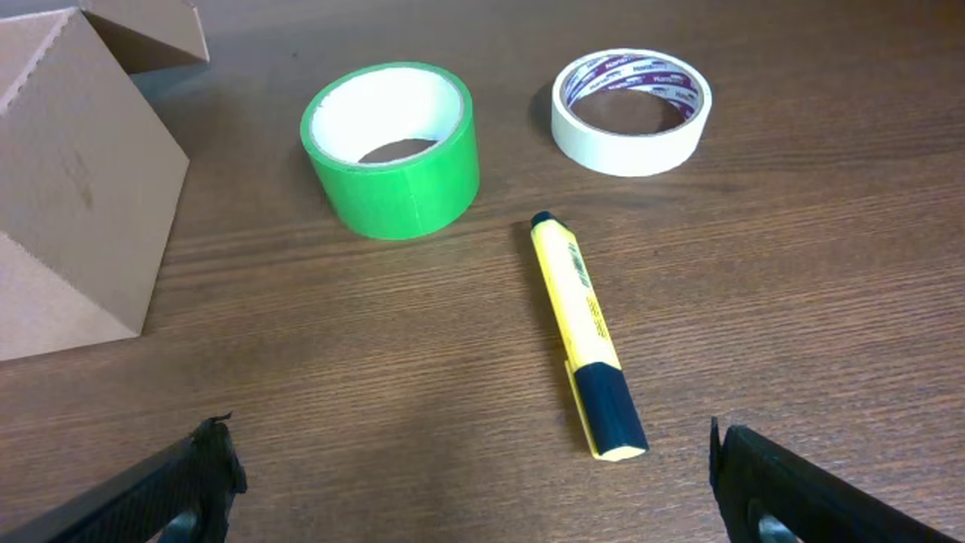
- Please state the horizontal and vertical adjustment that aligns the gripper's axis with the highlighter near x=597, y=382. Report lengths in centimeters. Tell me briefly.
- It's 4.5cm to the right and 4.5cm down.
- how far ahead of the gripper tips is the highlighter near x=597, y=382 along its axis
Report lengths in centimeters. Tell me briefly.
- About 8.0cm.
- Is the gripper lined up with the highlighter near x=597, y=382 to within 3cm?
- No.
